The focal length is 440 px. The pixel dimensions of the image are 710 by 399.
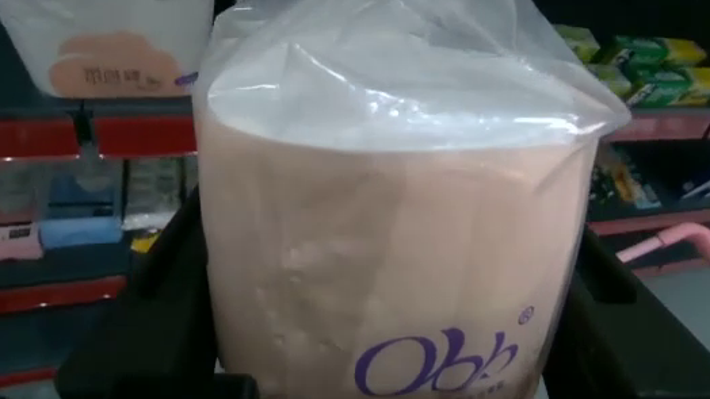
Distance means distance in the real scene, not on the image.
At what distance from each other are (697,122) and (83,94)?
81.7cm

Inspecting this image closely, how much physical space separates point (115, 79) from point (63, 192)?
44.1 cm

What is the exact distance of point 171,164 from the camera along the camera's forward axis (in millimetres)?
811

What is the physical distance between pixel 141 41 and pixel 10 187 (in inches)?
20.74

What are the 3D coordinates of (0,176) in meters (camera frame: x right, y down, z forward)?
(-0.581, -0.037, 0.693)

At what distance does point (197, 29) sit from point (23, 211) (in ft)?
1.765

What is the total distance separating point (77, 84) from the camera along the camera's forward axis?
373mm

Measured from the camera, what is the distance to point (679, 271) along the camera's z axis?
5.433ft

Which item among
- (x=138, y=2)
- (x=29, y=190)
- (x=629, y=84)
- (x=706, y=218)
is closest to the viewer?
(x=138, y=2)

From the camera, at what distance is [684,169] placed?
122.0 cm

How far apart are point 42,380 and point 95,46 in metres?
0.974

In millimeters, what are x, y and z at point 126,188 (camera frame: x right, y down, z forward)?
(-401, -19, 755)

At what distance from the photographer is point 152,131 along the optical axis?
40.7 centimetres

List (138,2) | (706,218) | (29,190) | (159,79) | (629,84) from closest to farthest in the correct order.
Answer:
1. (138,2)
2. (159,79)
3. (629,84)
4. (29,190)
5. (706,218)

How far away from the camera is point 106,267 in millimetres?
721

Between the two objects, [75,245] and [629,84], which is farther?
[75,245]

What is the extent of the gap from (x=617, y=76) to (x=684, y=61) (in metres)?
0.225

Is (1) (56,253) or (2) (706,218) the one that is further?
(2) (706,218)

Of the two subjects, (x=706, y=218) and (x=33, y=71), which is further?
(x=706, y=218)

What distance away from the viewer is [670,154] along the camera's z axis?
1.267 m

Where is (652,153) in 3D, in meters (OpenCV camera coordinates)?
(0.805, -0.126, 1.249)

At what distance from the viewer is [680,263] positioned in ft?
5.259

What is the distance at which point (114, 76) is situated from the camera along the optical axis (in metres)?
0.375
